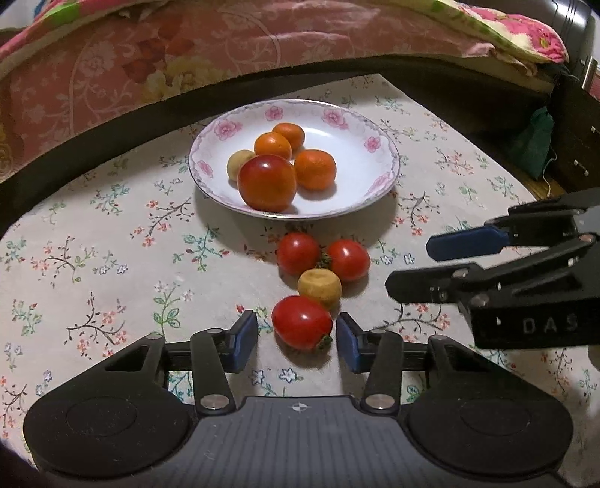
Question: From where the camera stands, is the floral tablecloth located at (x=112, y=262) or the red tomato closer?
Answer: the red tomato

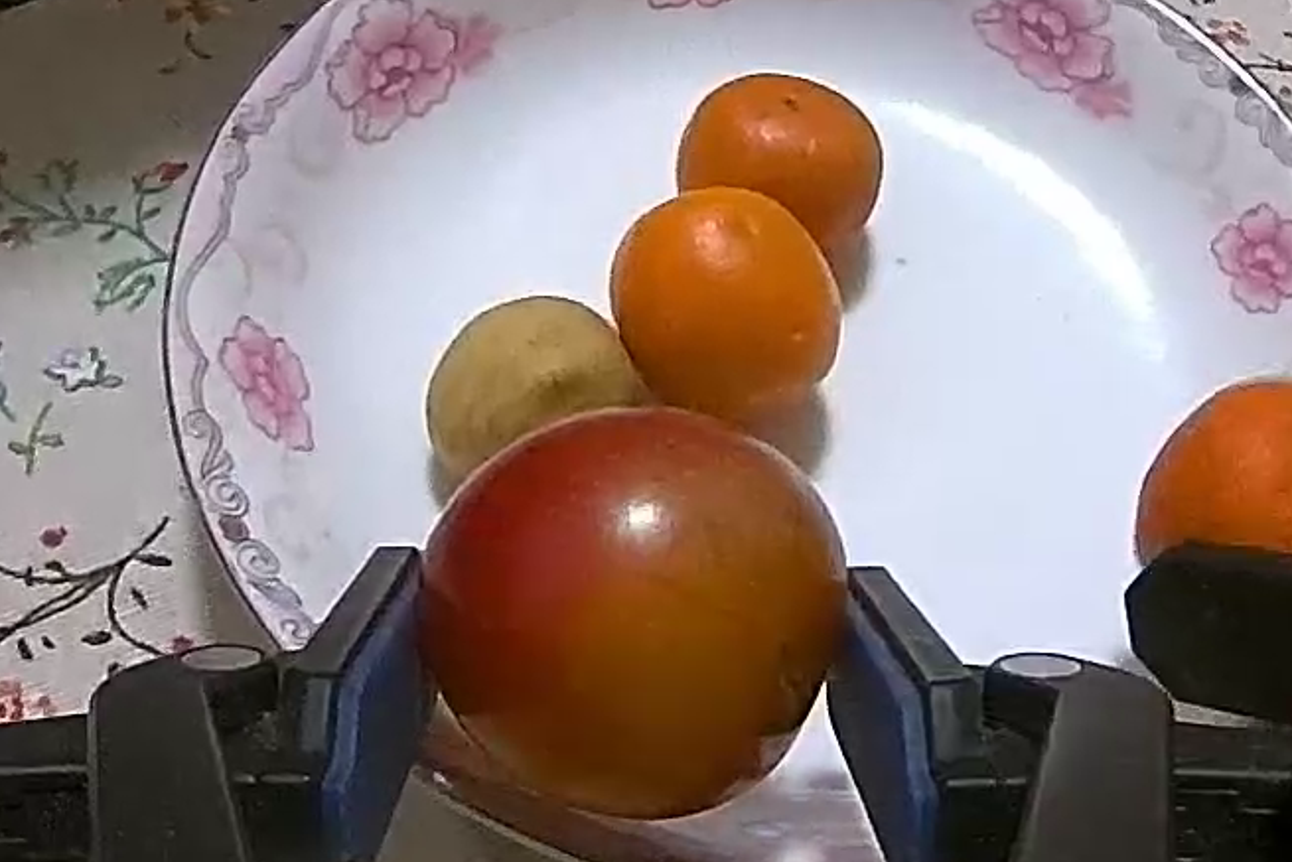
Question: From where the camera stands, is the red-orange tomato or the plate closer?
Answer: the red-orange tomato

